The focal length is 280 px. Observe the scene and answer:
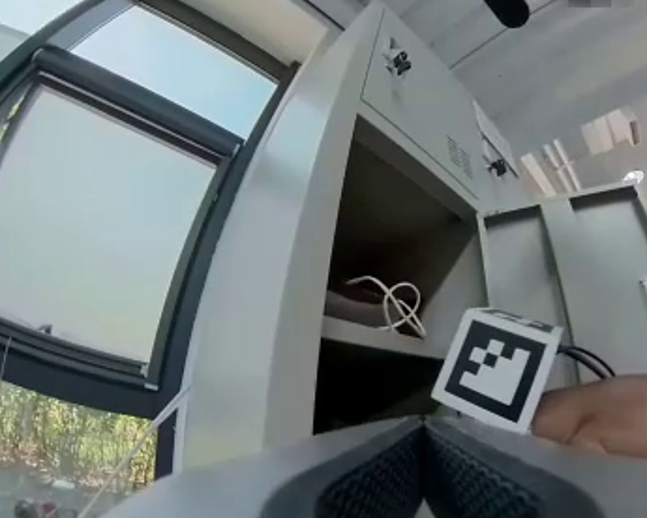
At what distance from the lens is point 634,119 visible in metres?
2.624

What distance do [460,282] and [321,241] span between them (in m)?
0.285

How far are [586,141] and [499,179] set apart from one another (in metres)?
5.423

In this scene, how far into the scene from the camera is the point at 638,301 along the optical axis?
7.56 inches

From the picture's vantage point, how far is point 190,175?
1.039 metres

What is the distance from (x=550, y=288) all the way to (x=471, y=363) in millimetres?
230

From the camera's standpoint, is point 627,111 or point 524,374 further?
point 627,111

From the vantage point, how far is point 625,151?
3.177m

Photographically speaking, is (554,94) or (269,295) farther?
(554,94)

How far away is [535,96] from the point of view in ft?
4.754

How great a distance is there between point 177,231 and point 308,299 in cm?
91.3

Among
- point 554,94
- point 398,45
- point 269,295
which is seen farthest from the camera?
point 554,94

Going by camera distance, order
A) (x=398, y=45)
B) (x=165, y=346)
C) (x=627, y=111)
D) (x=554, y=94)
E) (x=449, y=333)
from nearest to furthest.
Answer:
(x=449, y=333) → (x=398, y=45) → (x=165, y=346) → (x=554, y=94) → (x=627, y=111)

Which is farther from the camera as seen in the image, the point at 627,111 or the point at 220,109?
the point at 627,111

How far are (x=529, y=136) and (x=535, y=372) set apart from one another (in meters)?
2.067

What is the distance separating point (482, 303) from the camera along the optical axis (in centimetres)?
34.2

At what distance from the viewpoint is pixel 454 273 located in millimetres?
412

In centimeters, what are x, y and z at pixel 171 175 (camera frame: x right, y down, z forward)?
(-53.8, -28.7, 100.4)

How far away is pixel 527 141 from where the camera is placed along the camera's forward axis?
1547 millimetres

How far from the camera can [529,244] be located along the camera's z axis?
0.321m

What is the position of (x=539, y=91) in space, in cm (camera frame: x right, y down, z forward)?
(134.6, -121.6, 140.5)

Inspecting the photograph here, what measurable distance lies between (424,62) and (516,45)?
1487 millimetres

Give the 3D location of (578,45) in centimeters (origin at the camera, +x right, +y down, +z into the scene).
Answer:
(141.3, -142.1, 106.1)
